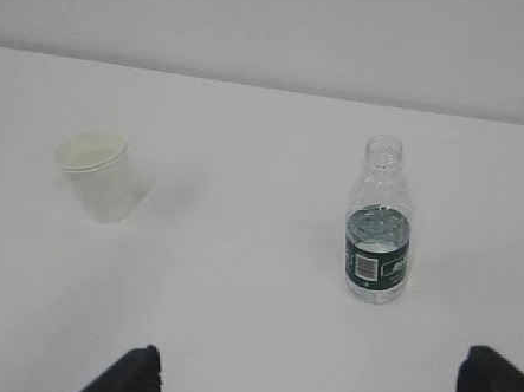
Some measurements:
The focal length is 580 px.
Prompt: Is the breadth of the paper cup smaller than 0.1m? Return a boolean.
Response: True

Prompt: What's the z-distance of the paper cup from the camera?
Response: About 0.613m

Prompt: From the image, estimate how long the paper cup really is.
Response: About 0.101m

Prompt: What is the distance between the bottle located at (380,222) and the paper cup located at (101,174), measured point to point?
Response: About 0.308m

